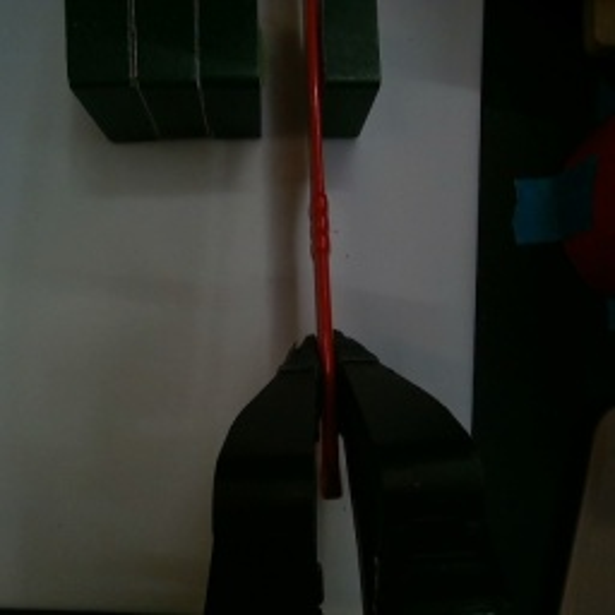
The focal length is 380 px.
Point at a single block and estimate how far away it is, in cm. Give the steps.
Pixel: (349, 61)
Endpoints: (325, 69), (378, 69)
Span in the image = 378 - 325 = 53 px
Actual span ≈ 2.1 cm
Depth = focal length * actual span / span in the image = 380 * 2.1 / 53 = 15.1 cm
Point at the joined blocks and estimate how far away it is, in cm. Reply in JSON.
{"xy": [164, 61], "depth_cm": 13.4}
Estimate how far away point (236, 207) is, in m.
0.18
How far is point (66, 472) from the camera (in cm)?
16.0
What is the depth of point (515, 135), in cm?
19.9
